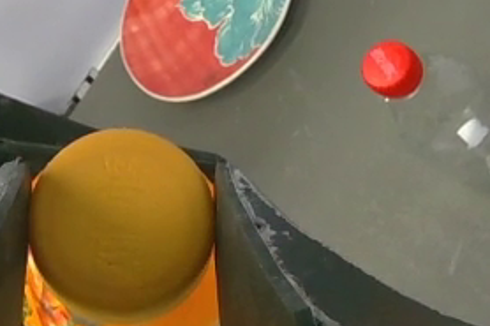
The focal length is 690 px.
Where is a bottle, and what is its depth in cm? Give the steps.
Pixel: (467, 129)
Edges: (411, 147), (474, 75)
Apparent span = √((474 − 411)² + (147 − 75)²) = 96 px
Actual span ≈ 5.5 cm
Depth = focal length × actual span / apparent span = 690 × 5.5 / 96 = 39.5 cm
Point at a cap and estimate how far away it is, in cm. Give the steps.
Pixel: (393, 67)
Edges: (362, 69), (422, 69)
Apparent span = 422 − 362 = 60 px
Actual span ≈ 3.1 cm
Depth = focal length × actual span / apparent span = 690 × 3.1 / 60 = 35.6 cm
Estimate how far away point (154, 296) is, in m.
0.14
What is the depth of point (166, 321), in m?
0.17
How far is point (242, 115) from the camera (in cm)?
63.4
